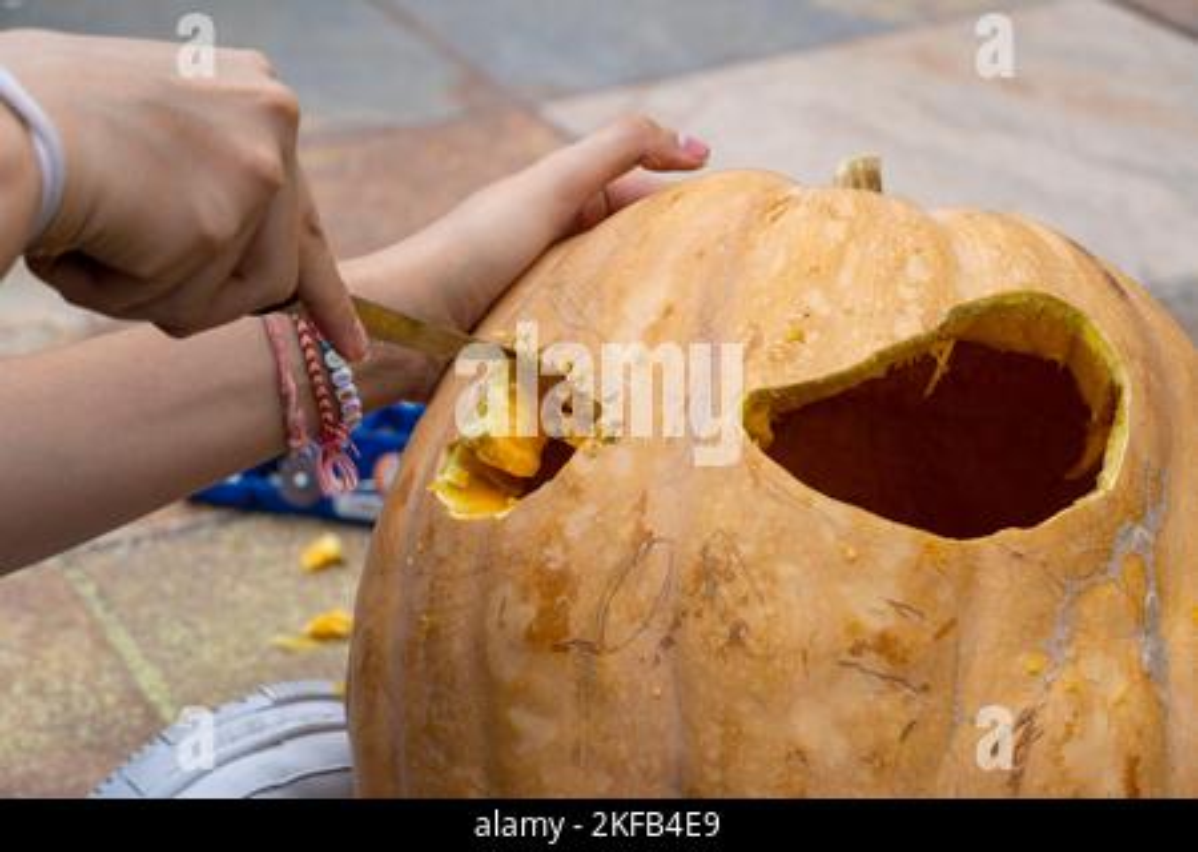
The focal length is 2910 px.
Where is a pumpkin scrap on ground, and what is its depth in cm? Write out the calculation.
Location: (318, 632)
Edges: (275, 645), (352, 619)
Size in the image = √((352 - 275)² + (645 - 619)²) = 81 px
True size ≈ 4.0 cm
Distance = focal length × true size / size in the image = 2910 × 4.0 / 81 = 143.7 cm
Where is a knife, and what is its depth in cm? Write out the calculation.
Location: (413, 331)
Edges: (355, 310), (512, 352)
Size in the image = √((512 - 355)² + (352 - 310)²) = 163 px
True size ≈ 5.7 cm
Distance = focal length × true size / size in the image = 2910 × 5.7 / 163 = 101.8 cm
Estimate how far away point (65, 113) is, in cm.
86.4
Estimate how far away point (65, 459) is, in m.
1.097
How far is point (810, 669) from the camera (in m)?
0.939
